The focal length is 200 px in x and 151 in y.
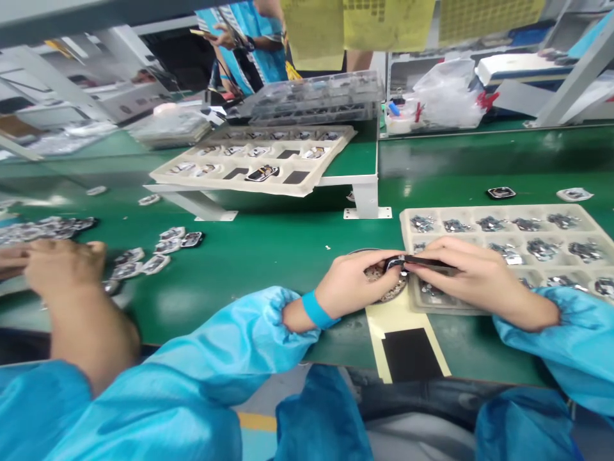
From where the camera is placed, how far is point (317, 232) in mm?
421

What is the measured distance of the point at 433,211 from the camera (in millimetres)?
329

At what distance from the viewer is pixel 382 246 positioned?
1.210 ft

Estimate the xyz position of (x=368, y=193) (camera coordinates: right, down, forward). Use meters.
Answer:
(0.102, -0.082, 0.318)

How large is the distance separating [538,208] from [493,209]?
0.071m

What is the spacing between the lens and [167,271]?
470 mm

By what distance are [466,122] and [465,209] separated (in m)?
0.453

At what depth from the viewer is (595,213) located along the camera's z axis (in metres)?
0.598

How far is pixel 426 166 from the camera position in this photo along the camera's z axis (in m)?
0.662

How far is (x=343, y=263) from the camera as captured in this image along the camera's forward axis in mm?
242

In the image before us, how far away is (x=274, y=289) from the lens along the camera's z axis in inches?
11.42

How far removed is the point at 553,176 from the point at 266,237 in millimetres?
1061

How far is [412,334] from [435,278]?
0.115 metres

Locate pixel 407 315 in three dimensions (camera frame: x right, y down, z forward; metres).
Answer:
(0.140, 0.159, 0.258)

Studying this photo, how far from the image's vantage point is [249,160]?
352 millimetres

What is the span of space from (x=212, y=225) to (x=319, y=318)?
39.1 centimetres

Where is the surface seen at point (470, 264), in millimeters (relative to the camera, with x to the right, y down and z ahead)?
(161, 45, 168)
